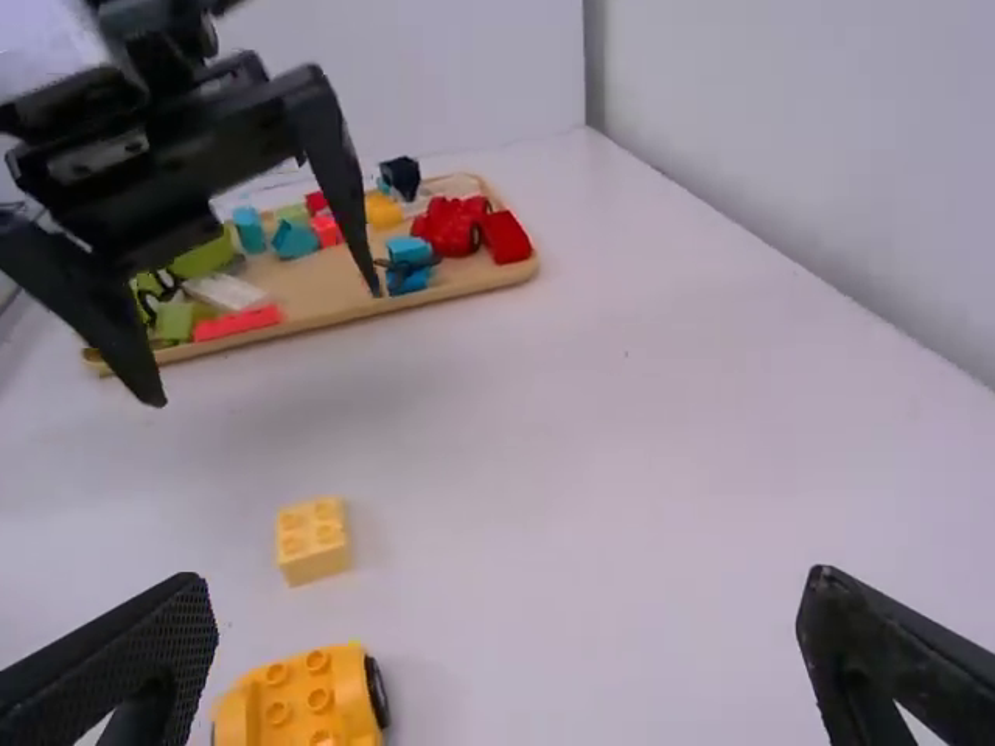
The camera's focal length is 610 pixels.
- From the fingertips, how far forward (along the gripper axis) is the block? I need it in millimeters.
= 162
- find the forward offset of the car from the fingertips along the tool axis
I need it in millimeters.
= 83
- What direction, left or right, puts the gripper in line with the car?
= left
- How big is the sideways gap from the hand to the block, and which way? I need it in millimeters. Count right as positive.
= -92
